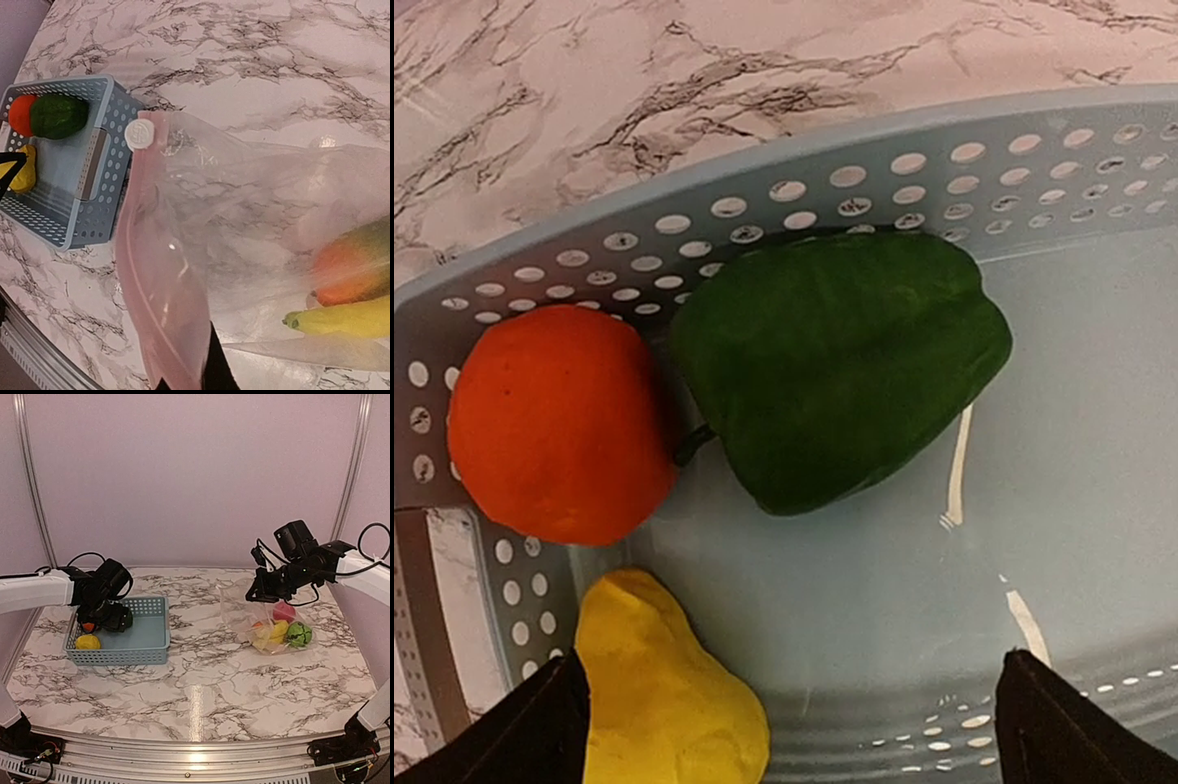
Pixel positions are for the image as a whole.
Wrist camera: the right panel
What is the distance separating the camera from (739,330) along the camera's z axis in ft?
0.419

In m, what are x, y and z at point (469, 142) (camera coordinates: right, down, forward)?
(-0.171, -0.136, 0.245)

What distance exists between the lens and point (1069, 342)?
0.565ft

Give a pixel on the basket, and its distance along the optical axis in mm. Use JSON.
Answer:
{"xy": [791, 196], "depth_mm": 130}

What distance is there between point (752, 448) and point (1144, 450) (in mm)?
137

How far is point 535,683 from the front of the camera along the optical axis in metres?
0.078

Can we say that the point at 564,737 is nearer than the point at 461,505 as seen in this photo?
Yes

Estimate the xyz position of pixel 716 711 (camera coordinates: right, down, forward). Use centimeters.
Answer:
(-2.0, 9.1, 13.9)

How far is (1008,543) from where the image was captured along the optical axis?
0.169 meters

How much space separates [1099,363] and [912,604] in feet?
0.343

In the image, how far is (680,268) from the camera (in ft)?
0.512

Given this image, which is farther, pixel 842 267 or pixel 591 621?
pixel 591 621

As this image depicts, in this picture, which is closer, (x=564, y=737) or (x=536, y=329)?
(x=564, y=737)

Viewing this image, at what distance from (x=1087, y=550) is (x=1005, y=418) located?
2.15 inches

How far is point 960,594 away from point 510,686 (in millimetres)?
156

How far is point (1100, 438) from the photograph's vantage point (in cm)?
16.6

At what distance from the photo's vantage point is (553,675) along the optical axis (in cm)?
8.1

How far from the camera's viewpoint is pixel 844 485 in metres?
0.129
